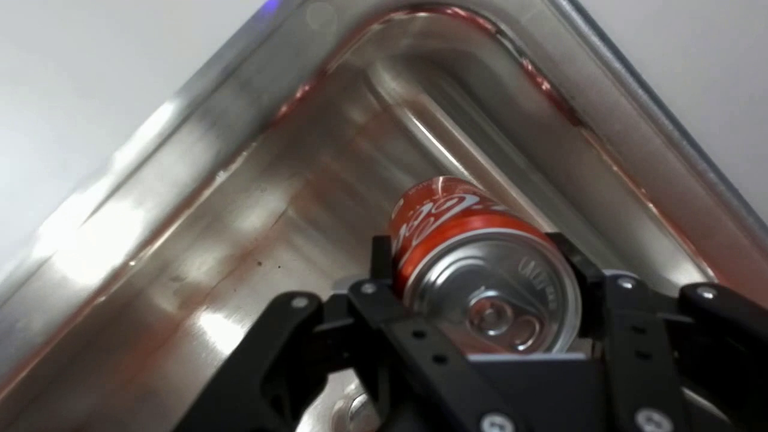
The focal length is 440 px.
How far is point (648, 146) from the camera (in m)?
0.20
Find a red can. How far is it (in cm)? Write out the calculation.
Location: (491, 282)
Edges: (449, 325), (521, 218)
Size in the image = √((521 - 449)² + (325 - 218)²) = 129 px
True size ≈ 4.2 cm
Distance = focal length · true size / size in the image = 440 · 4.2 / 129 = 14.3 cm
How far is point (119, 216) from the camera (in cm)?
17.8
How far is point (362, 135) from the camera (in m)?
0.29
